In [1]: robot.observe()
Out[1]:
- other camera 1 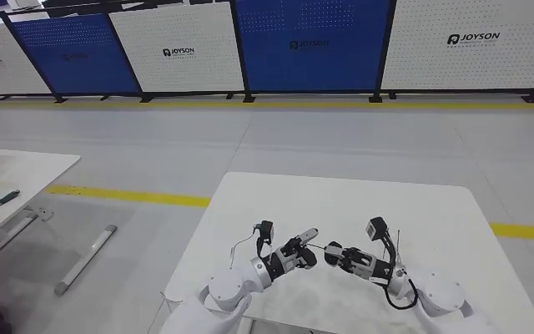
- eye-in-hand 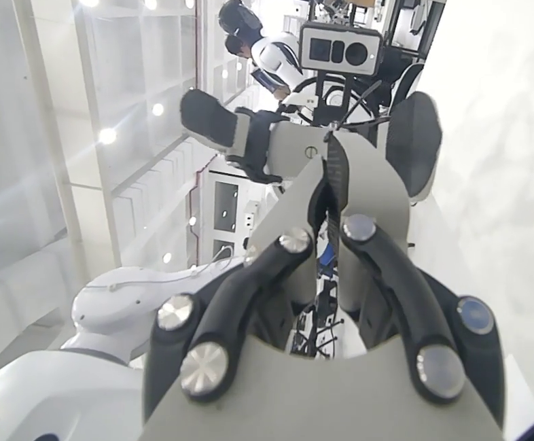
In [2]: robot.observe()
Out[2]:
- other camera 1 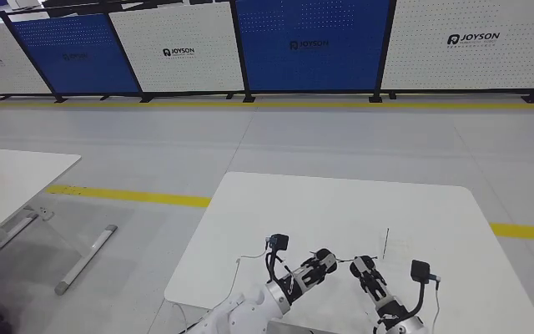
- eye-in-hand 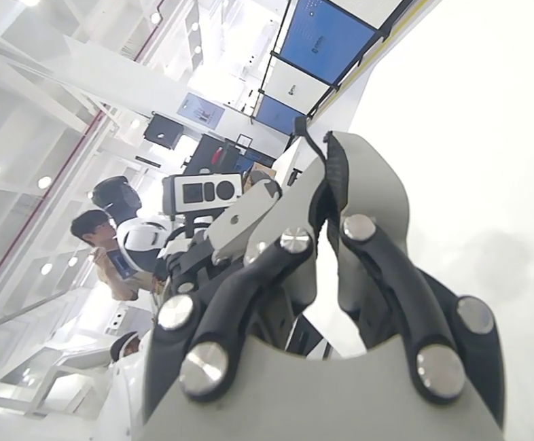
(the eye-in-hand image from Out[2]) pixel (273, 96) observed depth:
420 centimeters
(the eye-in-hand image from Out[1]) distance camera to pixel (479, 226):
26 centimeters
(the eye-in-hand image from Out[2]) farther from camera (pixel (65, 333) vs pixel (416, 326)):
pixel (65, 333)
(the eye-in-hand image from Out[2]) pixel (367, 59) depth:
283 centimeters
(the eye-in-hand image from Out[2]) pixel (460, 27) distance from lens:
33 centimeters
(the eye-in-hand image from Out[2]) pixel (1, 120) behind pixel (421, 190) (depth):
395 centimeters
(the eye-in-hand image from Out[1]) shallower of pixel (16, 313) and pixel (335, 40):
pixel (335, 40)
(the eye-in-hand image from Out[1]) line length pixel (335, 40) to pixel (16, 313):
505 centimeters
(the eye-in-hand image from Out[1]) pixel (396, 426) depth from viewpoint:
6 centimeters
